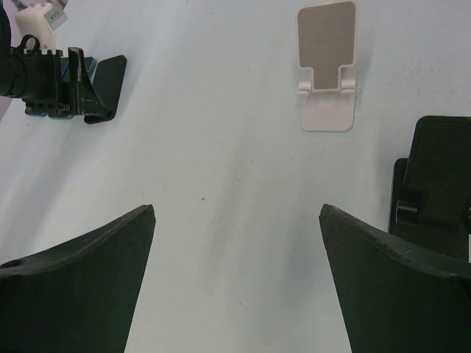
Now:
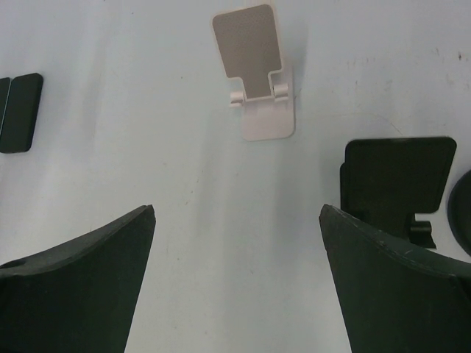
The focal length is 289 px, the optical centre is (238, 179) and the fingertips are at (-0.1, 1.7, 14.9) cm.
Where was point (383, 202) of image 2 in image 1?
[445, 183]
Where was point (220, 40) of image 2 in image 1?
[301, 31]
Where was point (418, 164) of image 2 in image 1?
out of view
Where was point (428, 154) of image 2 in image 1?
out of view
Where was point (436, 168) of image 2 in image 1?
out of view
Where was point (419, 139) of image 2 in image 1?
out of view
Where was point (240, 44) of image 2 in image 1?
[319, 36]
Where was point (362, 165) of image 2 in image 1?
[430, 141]
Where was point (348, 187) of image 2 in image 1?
[411, 163]
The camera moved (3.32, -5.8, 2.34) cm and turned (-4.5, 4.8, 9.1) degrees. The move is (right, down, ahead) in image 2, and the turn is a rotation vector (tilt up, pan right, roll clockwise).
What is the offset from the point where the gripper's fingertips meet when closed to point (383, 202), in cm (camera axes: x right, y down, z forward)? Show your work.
In image 1: (445, 183)
Lens distortion: small
Without the rotation = (445, 183) rotated by (4.5, -4.8, -9.1) degrees = (408, 131)
Disparity in y = 131 - 202 = -71 px
Pixels from centre = 131 - 179 = -48 px
Depth = (focal length * move down - pixels from centre * move ahead) / disparity = (289 * (-5.8) - (-48) * 2.34) / (-71) = (-1676.2 - (-112.32)) / (-71) = -1563.88 / (-71) = 22.0 cm
Right of the camera = (x - centre x) * depth / focal length = (383 - 238) * 22.0 / 289 = 11.0 cm
Down from the camera = (y - centre y) * depth / focal length = (202 - 179) * 22.0 / 289 = 1.8 cm
From the fingertips = (right, down, depth) - fingertips = (11.0, 1.8, 22.0) - (-0.1, 1.7, 14.9) = (11.1, 0.1, 7.1) cm
Between the fingers? no
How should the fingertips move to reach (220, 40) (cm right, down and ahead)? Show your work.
In image 1: (301, 31)
Lens distortion: small
Without the rotation = (301, 31) rotated by (4.5, -4.8, -9.1) degrees = (252, -4)
Disparity in y = -4 - 40 = -44 px
Pixels from centre = -4 - 179 = -183 px
Depth = (focal length * move down - pixels from centre * move ahead) / disparity = (289 * (-5.8) - (-183) * 2.34) / (-44) = (-1676.2 - (-428.22)) / (-44) = -1247.98 / (-44) = 28.4 cm
Right of the camera = (x - centre x) * depth / focal length = (220 - 238) * 28.4 / 289 = -1.8 cm
Down from the camera = (y - centre y) * depth / focal length = (40 - 179) * 28.4 / 289 = -13.7 cm
From the fingertips = (right, down, depth) - fingertips = (-1.8, -13.7, 28.4) - (-0.1, 1.7, 14.9) = (-1.7, -15.4, 13.5) cm
Between the fingers? no
